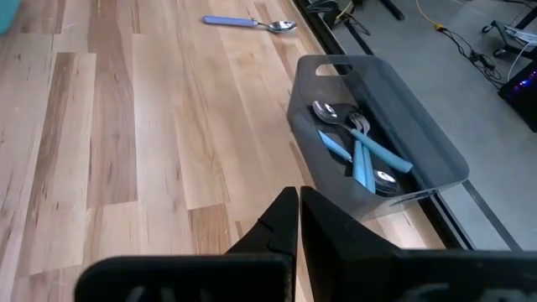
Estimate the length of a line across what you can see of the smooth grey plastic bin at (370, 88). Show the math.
Physical size ≈ 15.8 cm
Edges: (304, 155), (419, 102)
Size in the image = √((419 − 304)² + (155 − 102)²) = 127 px
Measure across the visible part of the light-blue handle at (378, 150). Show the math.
Physical size ≈ 8.0 cm
Edges: (353, 135), (409, 170)
Size in the image = √((409 − 353)² + (170 − 135)²) = 66 px
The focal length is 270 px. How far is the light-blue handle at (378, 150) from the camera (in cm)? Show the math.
Depth = focal length × physical size ÷ size in the image = 270 × 8.0 ÷ 66 = 32.7 cm
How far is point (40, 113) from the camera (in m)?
0.296
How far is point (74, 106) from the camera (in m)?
0.311
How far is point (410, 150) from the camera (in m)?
0.352
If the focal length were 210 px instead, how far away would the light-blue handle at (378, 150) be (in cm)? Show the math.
Depth = focal length × physical size ÷ size in the image = 210 × 8.0 ÷ 66 = 25.5 cm
